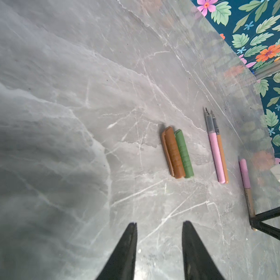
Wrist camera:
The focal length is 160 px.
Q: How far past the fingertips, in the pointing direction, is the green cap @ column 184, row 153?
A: 105 mm
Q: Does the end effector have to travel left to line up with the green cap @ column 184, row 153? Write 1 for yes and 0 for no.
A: 0
